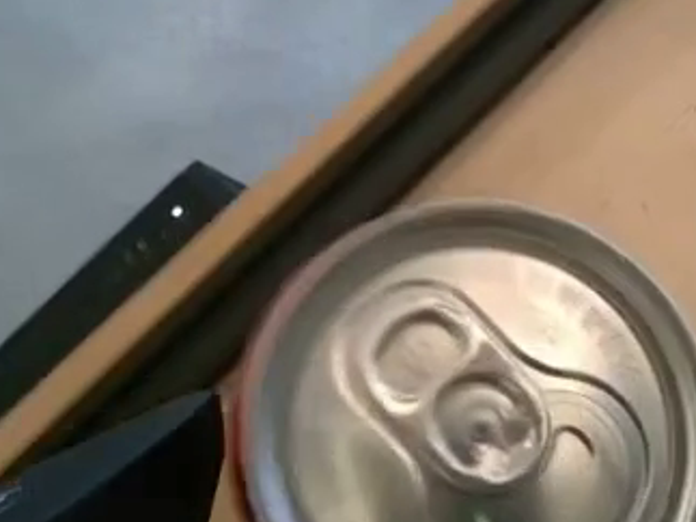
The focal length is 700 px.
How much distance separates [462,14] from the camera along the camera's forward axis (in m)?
0.212

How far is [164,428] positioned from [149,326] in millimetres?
108

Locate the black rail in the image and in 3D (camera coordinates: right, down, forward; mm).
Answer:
(343,195), at (-1, -19, 209)

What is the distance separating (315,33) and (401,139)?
947 mm

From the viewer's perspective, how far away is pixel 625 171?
0.682ft

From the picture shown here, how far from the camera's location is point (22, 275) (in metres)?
1.027

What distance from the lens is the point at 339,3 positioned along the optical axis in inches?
44.00

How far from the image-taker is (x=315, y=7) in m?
1.118

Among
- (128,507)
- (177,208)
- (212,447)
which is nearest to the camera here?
(128,507)

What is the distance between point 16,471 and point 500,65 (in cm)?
18.1

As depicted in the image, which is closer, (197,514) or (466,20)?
(197,514)

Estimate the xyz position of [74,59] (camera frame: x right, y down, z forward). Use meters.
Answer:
(-0.421, -0.310, 1.125)

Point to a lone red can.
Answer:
[481, 419]

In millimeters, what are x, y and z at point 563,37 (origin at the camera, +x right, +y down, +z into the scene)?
(69, -71, 223)

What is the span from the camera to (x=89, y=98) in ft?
3.619

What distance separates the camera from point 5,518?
0.221 ft

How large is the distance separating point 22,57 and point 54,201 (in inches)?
9.93

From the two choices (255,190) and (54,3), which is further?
(54,3)

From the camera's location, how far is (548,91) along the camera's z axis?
0.217 m
